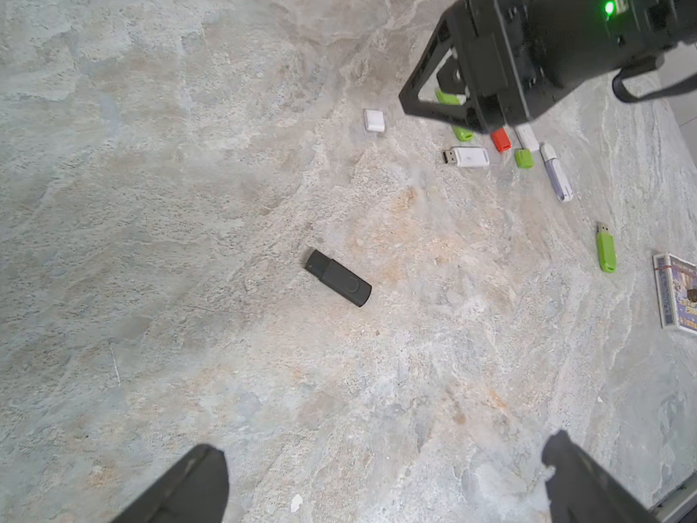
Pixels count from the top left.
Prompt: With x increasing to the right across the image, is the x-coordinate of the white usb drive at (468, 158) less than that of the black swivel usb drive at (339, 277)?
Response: no

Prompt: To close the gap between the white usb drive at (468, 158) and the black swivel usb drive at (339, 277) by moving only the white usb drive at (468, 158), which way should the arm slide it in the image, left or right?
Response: left

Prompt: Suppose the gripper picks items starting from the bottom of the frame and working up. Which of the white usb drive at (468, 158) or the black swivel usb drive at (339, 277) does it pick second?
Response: the white usb drive

